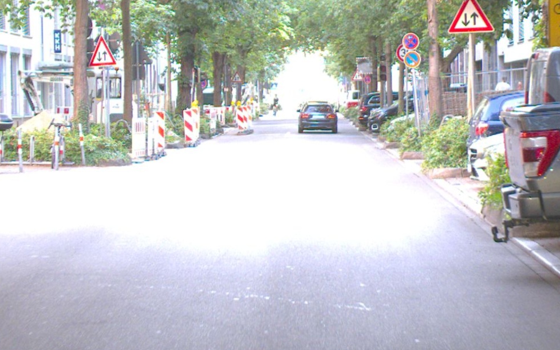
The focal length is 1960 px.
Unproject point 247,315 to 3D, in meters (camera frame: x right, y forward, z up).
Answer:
(-0.22, 13.53, -0.96)

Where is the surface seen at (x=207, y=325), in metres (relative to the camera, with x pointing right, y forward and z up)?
(-0.48, 13.10, -0.99)

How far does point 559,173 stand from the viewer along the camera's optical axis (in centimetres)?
1596

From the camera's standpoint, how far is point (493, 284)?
1601 cm

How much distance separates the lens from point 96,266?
17.5m

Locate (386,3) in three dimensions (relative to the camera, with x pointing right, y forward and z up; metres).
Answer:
(3.72, 68.37, 5.94)

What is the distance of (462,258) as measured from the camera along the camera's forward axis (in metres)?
18.4

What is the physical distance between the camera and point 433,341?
1223 centimetres

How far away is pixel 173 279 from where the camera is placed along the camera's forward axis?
53.6 feet

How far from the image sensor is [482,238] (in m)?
20.7

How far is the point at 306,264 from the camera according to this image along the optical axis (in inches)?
689

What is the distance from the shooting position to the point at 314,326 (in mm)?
13081
